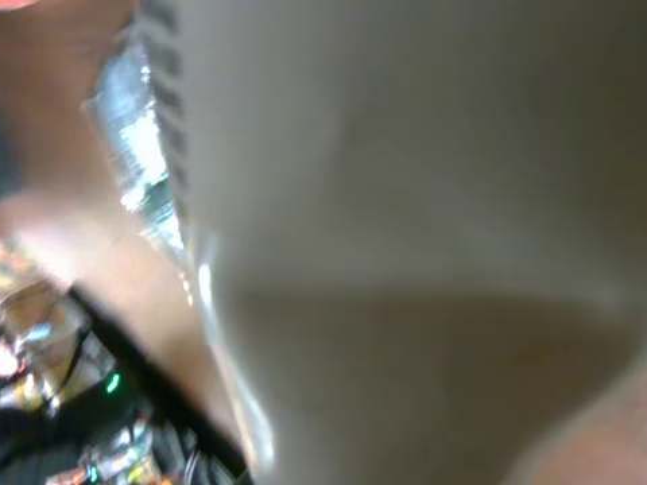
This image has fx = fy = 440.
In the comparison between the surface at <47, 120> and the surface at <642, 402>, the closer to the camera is the surface at <642, 402>.
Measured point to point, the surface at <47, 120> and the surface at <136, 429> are 12.2 inches apart.
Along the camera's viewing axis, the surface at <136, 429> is 18.5 inches out.
